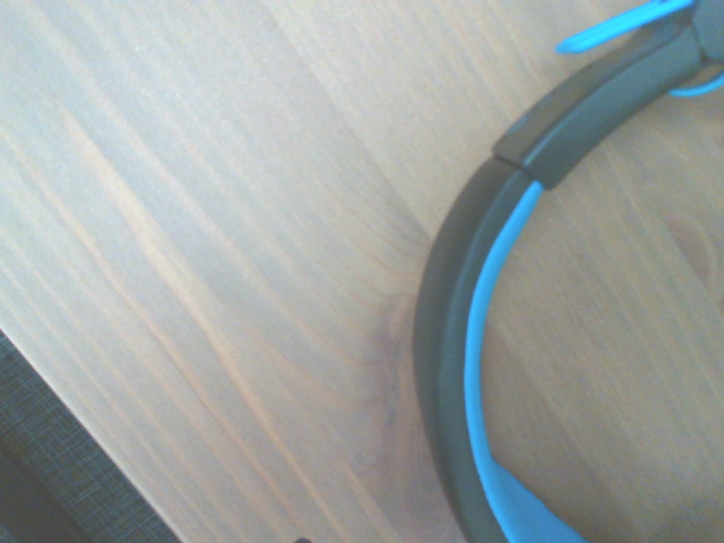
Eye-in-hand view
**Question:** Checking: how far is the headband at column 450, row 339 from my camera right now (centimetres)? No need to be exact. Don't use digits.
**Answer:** thirteen centimetres

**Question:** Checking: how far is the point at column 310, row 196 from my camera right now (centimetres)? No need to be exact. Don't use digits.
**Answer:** fifteen centimetres

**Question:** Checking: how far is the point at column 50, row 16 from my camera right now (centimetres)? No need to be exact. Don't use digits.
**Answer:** fourteen centimetres

